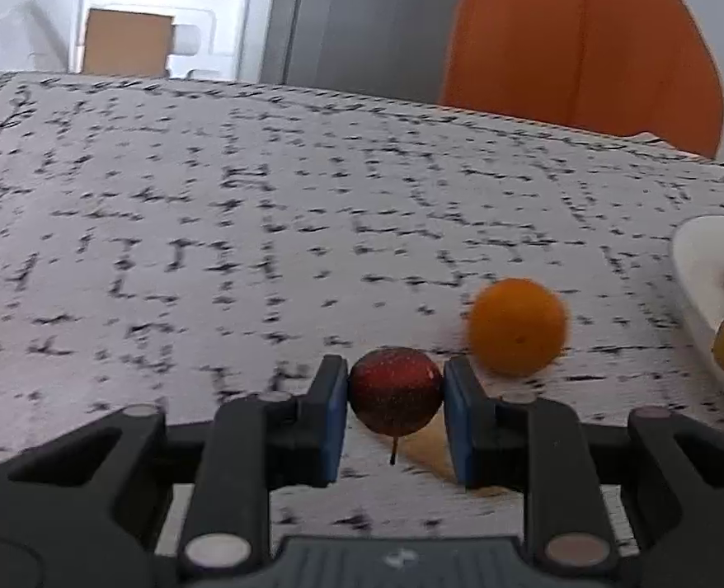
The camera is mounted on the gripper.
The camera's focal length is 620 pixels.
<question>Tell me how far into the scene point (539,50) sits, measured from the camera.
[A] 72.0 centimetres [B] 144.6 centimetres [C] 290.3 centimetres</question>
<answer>A</answer>
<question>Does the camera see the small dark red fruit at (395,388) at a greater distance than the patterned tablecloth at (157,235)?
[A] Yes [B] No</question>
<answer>B</answer>
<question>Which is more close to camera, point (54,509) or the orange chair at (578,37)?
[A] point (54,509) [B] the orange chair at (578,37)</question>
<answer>A</answer>
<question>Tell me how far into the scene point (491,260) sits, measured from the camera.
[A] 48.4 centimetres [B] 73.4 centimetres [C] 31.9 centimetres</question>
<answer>C</answer>
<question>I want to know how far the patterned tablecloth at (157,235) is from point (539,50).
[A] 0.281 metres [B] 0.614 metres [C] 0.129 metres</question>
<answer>B</answer>
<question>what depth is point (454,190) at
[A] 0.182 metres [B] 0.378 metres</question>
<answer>B</answer>
